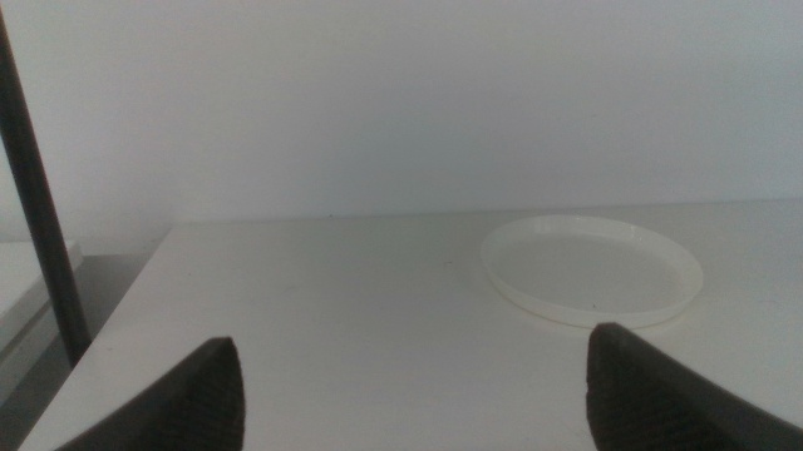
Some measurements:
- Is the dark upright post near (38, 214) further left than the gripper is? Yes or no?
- Yes
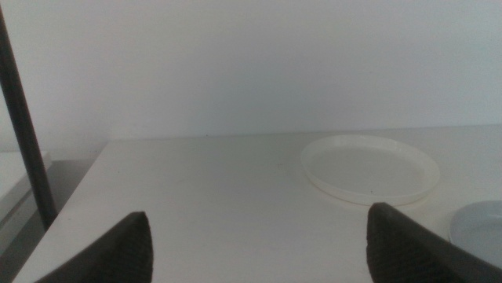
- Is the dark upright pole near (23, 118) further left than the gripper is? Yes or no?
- Yes
